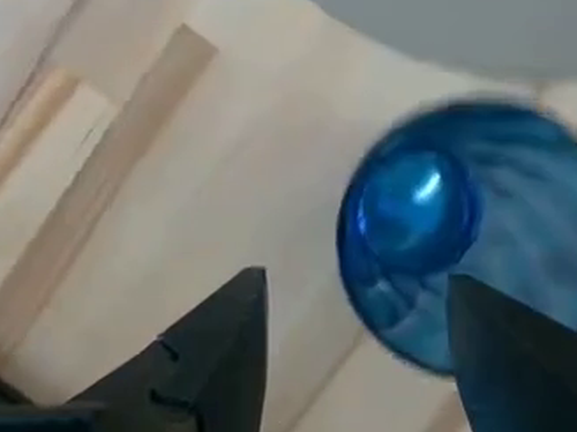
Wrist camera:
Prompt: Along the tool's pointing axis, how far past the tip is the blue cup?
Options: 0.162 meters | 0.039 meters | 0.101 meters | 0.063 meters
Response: 0.162 meters

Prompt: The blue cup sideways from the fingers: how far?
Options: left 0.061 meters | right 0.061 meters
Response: right 0.061 meters

